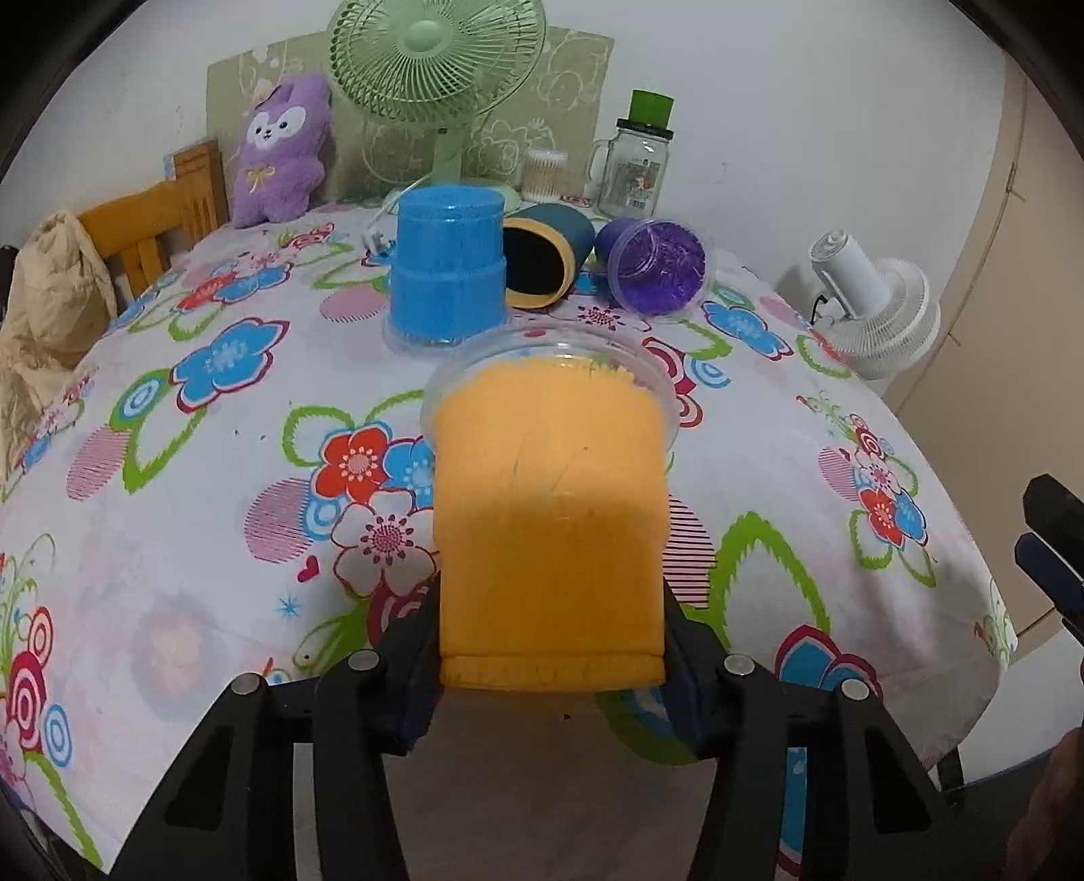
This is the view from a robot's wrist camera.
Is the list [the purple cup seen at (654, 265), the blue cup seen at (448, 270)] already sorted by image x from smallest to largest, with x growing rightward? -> no
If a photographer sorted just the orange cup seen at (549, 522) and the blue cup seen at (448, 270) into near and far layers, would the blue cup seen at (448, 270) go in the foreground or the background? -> the background
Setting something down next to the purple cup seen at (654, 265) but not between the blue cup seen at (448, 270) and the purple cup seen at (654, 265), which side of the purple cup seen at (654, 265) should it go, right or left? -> right
